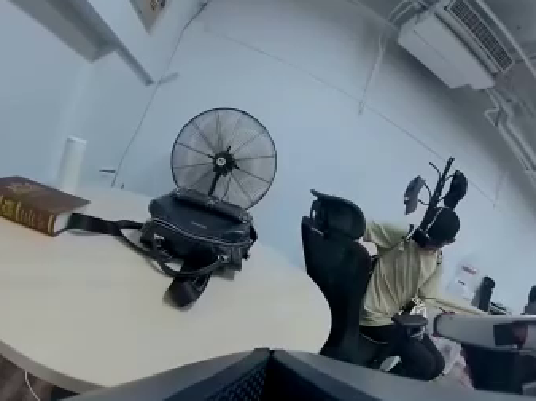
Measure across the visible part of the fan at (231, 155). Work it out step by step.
True size ≈ 74.4 cm
Edges: (176, 137), (276, 170)
Size in pixels = √((276 − 176)² + (170 − 137)²) = 105 px
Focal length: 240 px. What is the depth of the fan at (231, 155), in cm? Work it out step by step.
Distance = focal length × true size / size in pixels = 240 × 74.4 / 105 = 170.1 cm
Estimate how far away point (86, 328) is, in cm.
22.3
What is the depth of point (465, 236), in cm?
263.8
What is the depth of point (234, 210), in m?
0.641
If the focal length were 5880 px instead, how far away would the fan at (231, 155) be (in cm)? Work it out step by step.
Distance = focal length × true size / size in pixels = 5880 × 74.4 / 105 = 4166.4 cm
